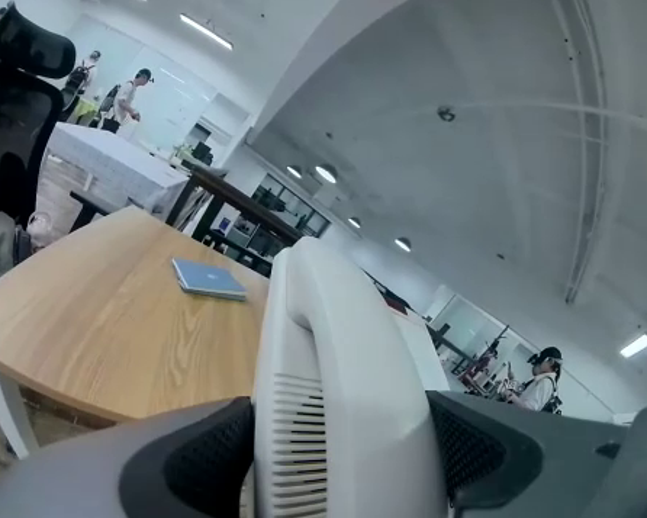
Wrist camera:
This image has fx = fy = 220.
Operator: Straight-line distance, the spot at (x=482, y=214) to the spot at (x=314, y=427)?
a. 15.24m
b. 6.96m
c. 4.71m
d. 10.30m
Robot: c
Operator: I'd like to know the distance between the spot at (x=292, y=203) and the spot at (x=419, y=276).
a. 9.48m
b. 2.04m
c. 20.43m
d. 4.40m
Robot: d
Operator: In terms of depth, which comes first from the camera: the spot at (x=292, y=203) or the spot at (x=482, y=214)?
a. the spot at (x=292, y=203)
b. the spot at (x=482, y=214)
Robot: b
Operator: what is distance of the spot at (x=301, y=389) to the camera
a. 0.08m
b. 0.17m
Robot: a
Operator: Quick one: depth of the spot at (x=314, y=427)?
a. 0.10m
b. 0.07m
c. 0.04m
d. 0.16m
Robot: b
